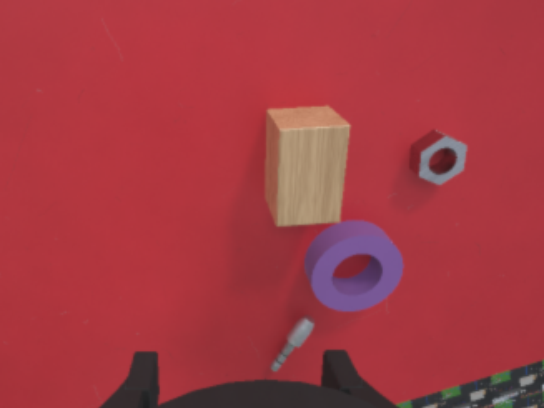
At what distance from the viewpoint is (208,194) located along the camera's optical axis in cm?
26.9

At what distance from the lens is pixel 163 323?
30.6 centimetres

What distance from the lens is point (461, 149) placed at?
27.1 centimetres

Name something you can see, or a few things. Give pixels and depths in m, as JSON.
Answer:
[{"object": "nut", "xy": [445, 164], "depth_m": 0.282}, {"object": "block", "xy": [305, 165], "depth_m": 0.231}, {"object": "plug", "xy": [293, 338], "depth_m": 0.318}]

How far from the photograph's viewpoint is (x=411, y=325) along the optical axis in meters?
0.346

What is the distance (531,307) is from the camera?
1.171ft

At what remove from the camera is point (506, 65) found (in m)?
0.268

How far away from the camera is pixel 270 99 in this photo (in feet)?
0.823

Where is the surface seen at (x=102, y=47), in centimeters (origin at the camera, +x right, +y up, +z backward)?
(-8.6, 7.9, -22.2)

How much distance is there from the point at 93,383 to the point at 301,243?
188 mm

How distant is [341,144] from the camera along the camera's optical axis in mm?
229

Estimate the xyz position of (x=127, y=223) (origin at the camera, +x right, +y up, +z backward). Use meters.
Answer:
(-0.089, -0.012, -0.267)
